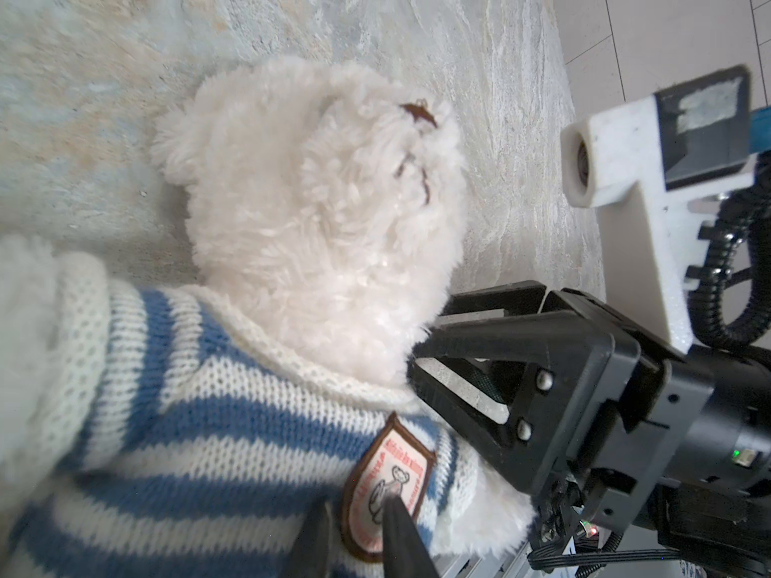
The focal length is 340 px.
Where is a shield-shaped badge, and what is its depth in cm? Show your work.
Pixel: (387, 479)
Opposite edges: (345, 549), (419, 441)
Size in pixels = √((419 - 345)² + (549 - 441)²) = 131 px
True size ≈ 4.0 cm
Distance from the camera = focal length × true size / size in pixels = 340 × 4.0 / 131 = 10.4 cm
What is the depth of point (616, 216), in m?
0.13
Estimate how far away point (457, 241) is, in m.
0.12
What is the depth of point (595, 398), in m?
0.11
